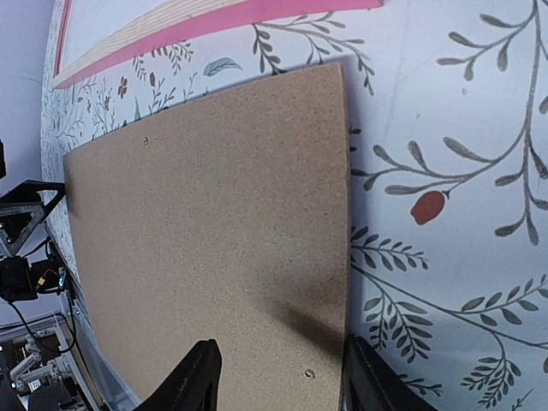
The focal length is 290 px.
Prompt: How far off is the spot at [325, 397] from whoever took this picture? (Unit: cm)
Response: about 10.0 cm

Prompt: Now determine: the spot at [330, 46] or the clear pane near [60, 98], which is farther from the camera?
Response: clear pane not found

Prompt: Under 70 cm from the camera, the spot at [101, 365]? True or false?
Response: true

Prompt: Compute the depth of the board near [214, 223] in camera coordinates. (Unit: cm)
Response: about 12.5 cm

